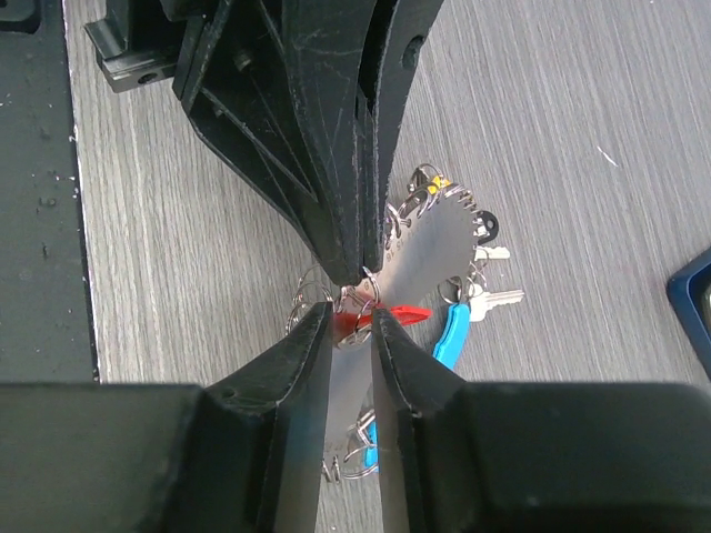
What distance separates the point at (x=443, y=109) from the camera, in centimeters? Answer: 30.8 cm
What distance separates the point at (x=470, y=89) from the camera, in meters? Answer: 0.318 m
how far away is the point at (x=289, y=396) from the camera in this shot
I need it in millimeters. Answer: 74 mm
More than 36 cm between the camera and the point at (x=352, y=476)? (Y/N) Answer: N
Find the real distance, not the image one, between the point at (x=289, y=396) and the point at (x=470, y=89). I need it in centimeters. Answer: 30.3 cm
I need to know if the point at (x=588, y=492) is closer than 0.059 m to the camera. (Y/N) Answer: Y
